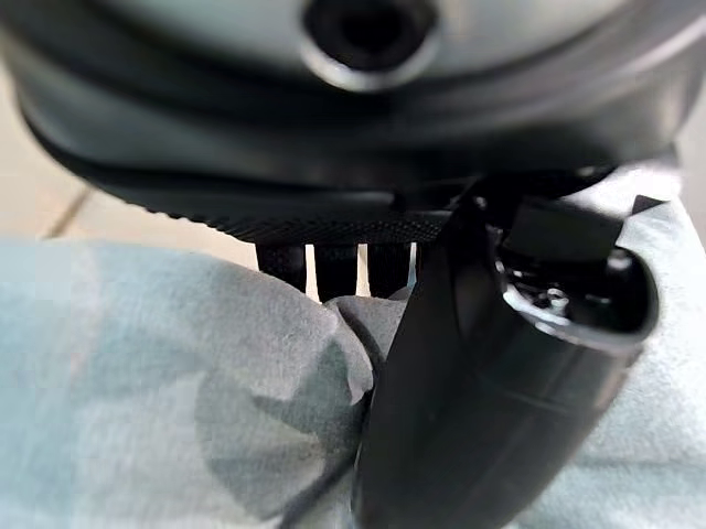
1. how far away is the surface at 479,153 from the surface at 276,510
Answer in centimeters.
9.0 centimeters
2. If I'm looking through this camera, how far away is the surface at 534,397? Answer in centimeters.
6.1 centimeters
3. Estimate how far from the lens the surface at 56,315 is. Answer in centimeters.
10.4 centimeters
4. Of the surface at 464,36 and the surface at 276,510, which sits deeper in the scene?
The surface at 276,510
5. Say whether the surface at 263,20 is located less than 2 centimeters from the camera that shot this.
No
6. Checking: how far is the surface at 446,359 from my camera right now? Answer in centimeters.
7.0 centimeters
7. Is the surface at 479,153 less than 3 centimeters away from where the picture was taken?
No
